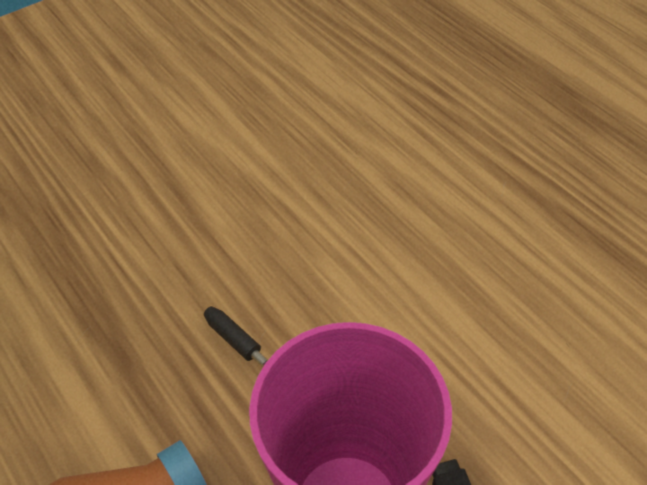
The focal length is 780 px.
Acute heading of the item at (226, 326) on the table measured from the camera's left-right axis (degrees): 45
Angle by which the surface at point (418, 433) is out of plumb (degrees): 6
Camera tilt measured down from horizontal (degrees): 51
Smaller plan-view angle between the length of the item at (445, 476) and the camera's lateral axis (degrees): 74
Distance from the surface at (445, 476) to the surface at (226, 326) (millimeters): 151
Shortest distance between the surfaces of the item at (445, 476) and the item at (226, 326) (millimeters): 108
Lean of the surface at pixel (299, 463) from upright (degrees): 6
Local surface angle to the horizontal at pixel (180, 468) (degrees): 13
